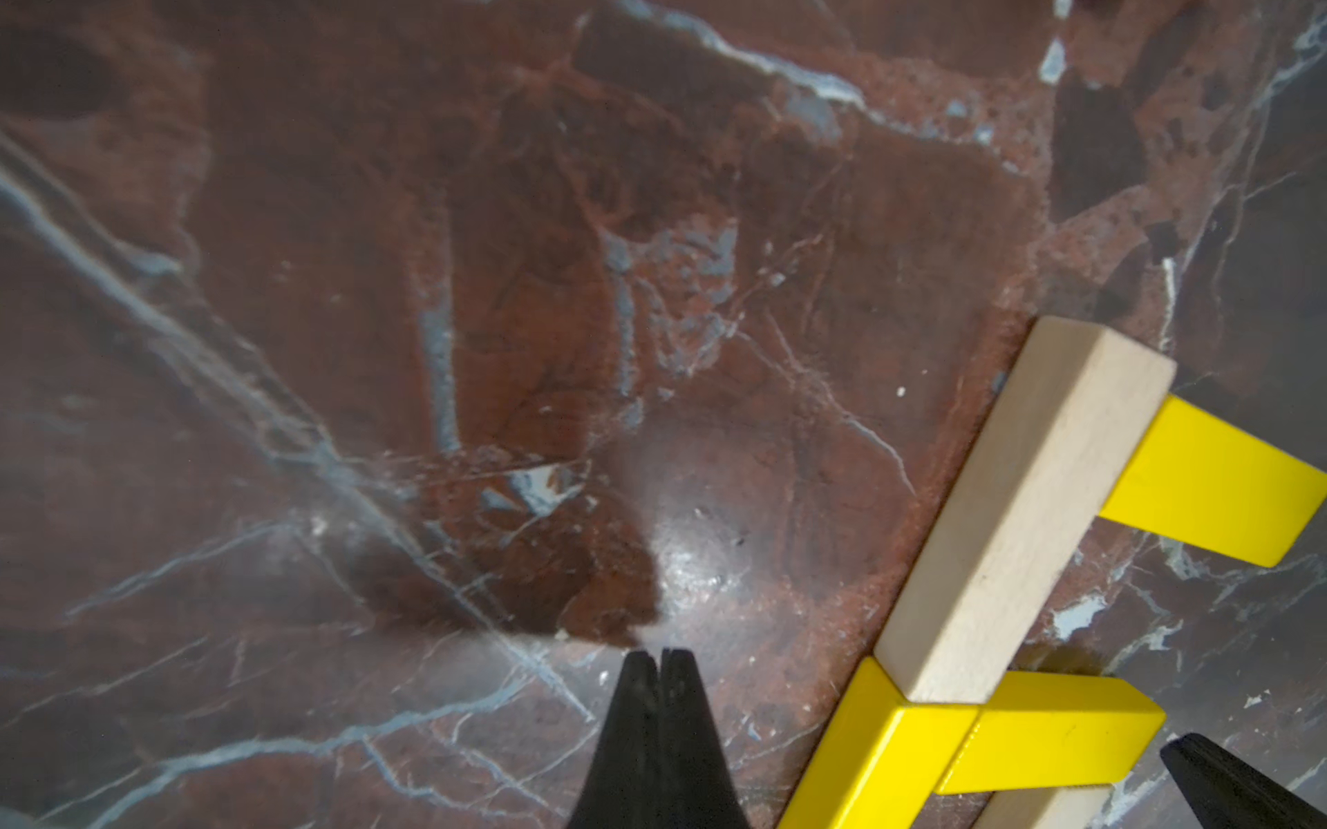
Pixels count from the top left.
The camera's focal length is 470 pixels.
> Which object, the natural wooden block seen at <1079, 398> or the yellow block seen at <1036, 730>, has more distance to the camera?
The yellow block.
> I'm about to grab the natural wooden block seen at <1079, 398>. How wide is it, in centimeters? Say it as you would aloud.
Three centimetres.
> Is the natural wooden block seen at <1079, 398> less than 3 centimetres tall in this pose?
Yes.
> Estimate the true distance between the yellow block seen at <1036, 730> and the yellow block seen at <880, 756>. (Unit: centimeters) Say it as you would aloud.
Six centimetres.
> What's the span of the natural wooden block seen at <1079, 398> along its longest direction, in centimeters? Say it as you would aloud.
Nine centimetres.
